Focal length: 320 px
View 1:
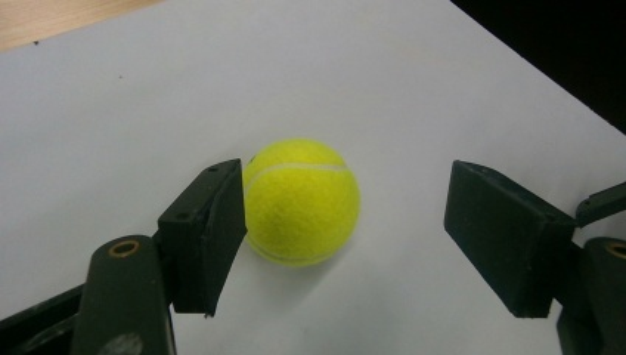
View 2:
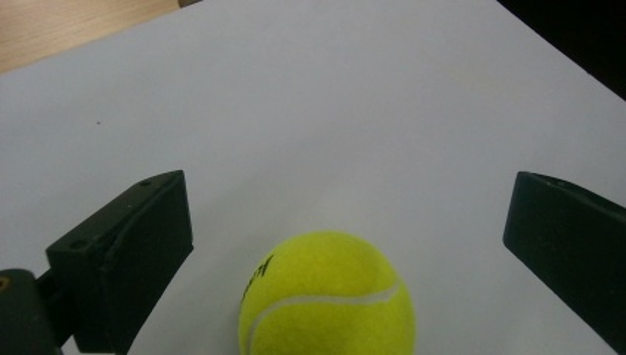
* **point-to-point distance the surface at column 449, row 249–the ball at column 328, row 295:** 12.0cm
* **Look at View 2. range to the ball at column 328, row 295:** 10.0cm
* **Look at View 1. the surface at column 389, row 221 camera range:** 22.4cm
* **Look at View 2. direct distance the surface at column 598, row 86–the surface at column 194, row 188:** 37.3cm
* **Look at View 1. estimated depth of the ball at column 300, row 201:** 14.3cm
